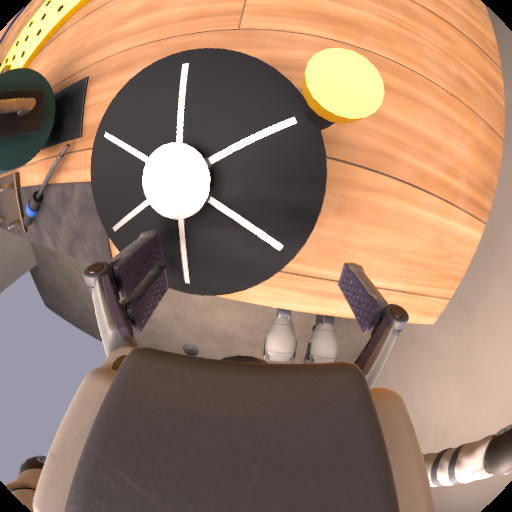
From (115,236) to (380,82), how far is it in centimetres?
19.5

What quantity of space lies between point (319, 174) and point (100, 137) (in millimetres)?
161

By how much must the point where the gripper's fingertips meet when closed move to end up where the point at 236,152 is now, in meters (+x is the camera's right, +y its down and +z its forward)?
(-0.009, -0.067, -0.026)

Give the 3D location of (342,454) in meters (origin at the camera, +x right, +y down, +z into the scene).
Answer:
(0.008, 0.018, 0.011)

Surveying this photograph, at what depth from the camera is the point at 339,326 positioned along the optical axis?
1.302m

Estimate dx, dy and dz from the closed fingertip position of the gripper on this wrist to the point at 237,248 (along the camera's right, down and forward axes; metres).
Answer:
(-0.010, -0.013, 0.003)

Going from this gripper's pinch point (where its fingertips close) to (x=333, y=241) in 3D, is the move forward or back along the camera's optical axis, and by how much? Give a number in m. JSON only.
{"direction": "forward", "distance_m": 0.089}

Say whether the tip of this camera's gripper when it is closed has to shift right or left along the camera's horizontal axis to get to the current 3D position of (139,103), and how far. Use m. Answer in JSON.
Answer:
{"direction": "left", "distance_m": 0.076}

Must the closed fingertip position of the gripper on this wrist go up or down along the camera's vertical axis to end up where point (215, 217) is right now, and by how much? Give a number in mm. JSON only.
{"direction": "up", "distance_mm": 32}

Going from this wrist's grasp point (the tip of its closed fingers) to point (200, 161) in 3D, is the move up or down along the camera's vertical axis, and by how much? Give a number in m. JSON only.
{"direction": "up", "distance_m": 0.061}

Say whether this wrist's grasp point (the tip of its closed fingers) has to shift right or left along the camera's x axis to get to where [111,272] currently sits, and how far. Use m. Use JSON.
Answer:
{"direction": "left", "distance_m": 0.066}

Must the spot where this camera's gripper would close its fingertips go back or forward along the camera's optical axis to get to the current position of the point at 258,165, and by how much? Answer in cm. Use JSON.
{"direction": "back", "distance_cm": 2.4}

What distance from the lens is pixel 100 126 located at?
0.335ft

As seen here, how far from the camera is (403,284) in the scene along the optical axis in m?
0.233

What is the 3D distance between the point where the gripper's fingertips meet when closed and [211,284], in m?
0.040

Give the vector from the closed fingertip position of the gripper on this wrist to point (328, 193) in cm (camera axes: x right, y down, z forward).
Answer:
(7.7, -7.3, 6.5)

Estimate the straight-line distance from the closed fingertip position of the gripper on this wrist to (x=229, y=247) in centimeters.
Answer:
2.1

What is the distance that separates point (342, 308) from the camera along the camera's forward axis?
0.263m

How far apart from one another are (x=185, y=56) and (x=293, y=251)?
14.8 cm

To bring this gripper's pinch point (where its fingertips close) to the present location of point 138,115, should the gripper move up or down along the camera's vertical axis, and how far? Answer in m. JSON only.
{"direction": "up", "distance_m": 0.102}
